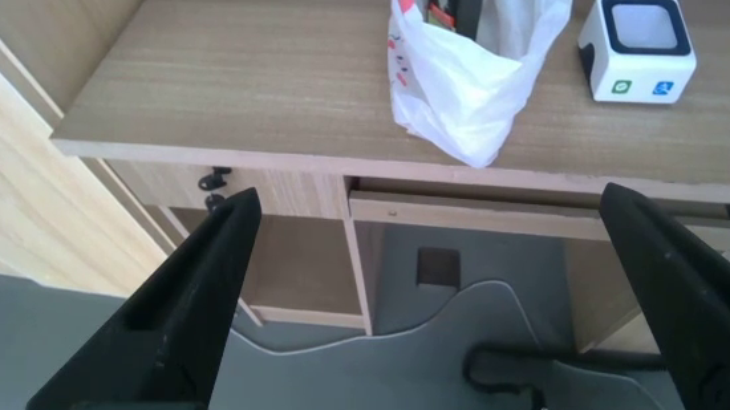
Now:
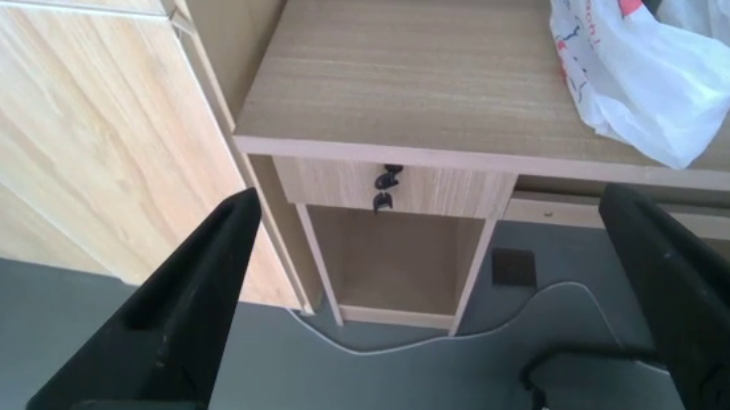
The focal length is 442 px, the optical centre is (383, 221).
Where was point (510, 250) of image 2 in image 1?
[436, 249]
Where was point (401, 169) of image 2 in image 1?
[230, 171]
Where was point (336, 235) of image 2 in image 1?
hidden
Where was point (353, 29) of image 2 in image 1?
[199, 32]
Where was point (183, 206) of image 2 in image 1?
[59, 208]
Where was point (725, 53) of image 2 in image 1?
[477, 52]
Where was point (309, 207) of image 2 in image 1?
[171, 209]
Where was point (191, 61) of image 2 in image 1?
out of view
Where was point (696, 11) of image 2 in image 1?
[524, 8]
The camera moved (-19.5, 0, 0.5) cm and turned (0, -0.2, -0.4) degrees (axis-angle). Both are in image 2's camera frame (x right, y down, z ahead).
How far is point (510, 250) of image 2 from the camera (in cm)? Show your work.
Match in image 1: (436, 249)
Lens distortion: small
Without the rotation = (436, 249) rotated by (0, 0.2, 0.4) degrees = (437, 249)
Shift in x = 437 − 510 = -73 px
Pixels from centre = 437 − 383 = 54 px
Depth = (focal length × move right − pixels from centre × move ahead) ÷ shift = (442 × (-19.5) − 54 × 0.5) ÷ (-73) = (-8619 − 27) ÷ (-73) = -8646 ÷ (-73) = 118.4 cm
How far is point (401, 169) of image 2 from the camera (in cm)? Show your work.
Match in image 1: (230, 171)
Lens distortion: small
Without the rotation = (230, 171) rotated by (0, 0.2, 0.4) degrees = (232, 170)
Shift in x = 232 − 401 = -169 px
Pixels from centre = 232 − 383 = -151 px
Depth = (focal length × move right − pixels from centre × move ahead) ÷ shift = (442 × (-19.5) − (-151) × 0.5) ÷ (-169) = (-8619 − (-75.5)) ÷ (-169) = -8543.5 ÷ (-169) = 50.6 cm
